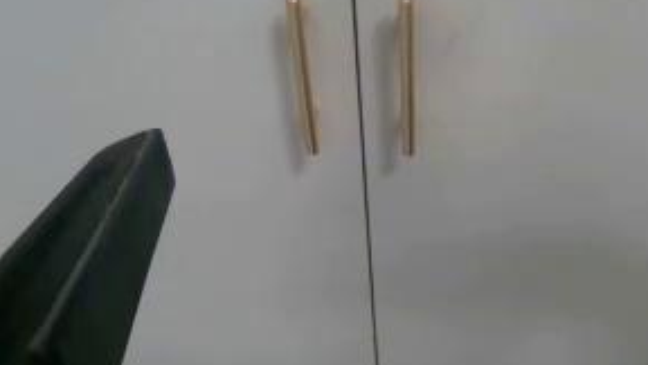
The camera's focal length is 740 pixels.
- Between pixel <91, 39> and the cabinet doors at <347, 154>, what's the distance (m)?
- 0.238 metres
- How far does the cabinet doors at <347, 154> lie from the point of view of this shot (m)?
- 0.680 metres
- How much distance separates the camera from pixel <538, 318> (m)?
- 0.839 metres
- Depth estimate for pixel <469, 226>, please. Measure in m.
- 0.738 metres
